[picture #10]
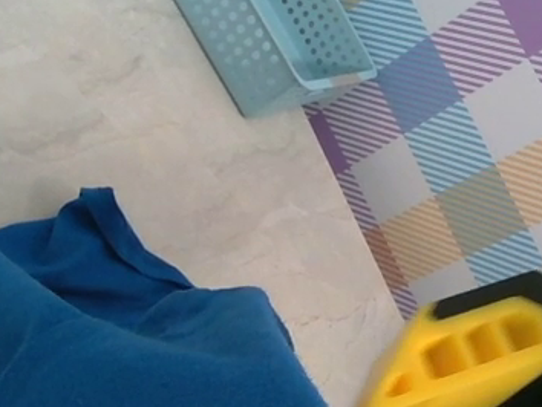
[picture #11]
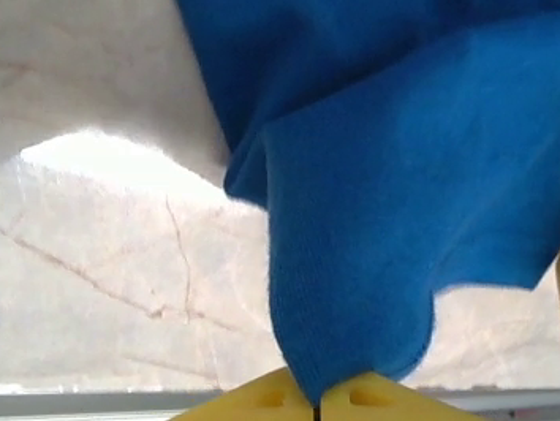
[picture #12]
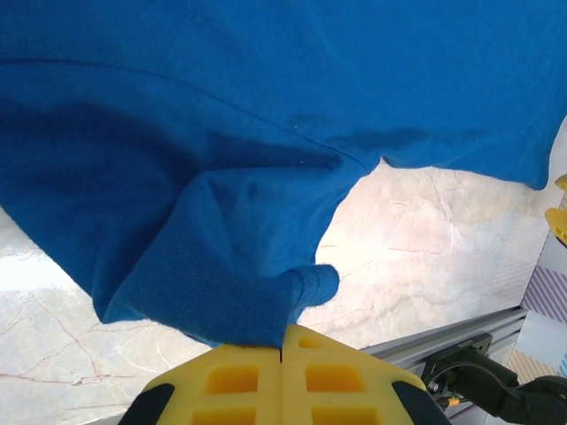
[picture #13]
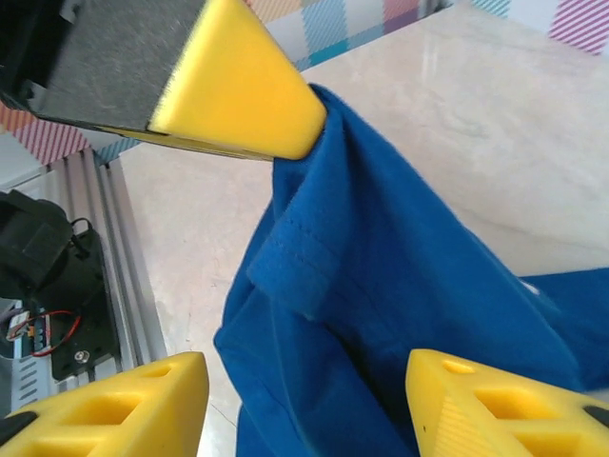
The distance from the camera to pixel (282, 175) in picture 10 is 65.7 cm.
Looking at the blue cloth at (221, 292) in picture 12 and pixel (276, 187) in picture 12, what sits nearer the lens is the blue cloth at (221, 292) in picture 12.
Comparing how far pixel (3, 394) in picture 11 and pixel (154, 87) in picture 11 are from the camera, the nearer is pixel (154, 87) in picture 11.
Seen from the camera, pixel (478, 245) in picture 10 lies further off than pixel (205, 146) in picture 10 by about 13.8 cm.
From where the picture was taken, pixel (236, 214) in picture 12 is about 15.8 cm away.
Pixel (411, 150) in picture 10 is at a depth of 76.3 cm.
